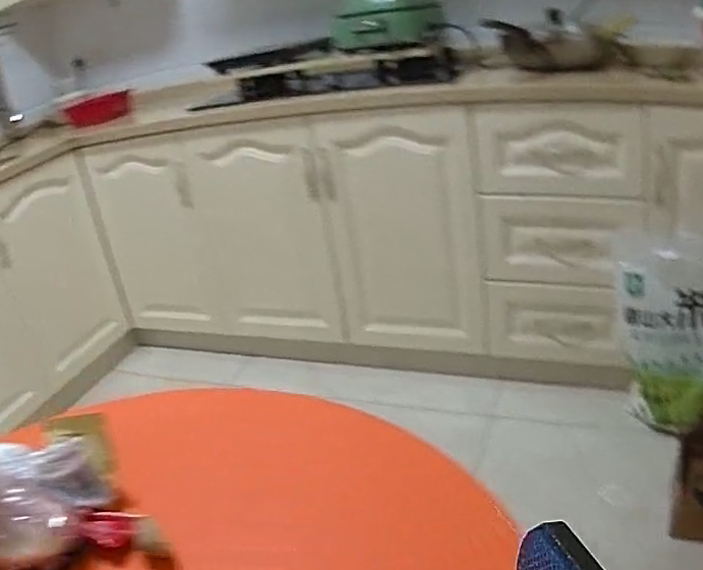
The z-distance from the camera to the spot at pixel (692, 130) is 1.23 m.
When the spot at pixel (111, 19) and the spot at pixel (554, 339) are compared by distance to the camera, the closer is the spot at pixel (554, 339).
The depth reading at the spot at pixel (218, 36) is 2.11 m.
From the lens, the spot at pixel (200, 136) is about 1.67 m away.
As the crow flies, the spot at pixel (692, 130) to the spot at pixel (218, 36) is 1.59 m.
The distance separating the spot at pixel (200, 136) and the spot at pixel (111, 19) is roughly 0.99 m.
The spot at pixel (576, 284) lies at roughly 1.49 m from the camera.
